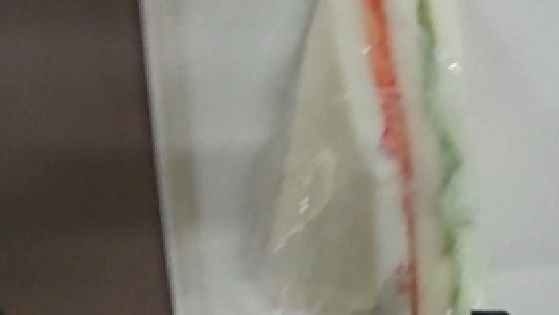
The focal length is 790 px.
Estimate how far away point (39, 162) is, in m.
0.320
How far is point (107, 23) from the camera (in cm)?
30.6
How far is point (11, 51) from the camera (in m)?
0.307
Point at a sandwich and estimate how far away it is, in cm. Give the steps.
Position in the image: (370, 239)
Edges: (287, 157), (465, 157)
Size in pixels = 465 - 287 = 178 px
True size ≈ 7.1 cm
Depth = focal length × true size / size in pixels = 790 × 7.1 / 178 = 31.5 cm
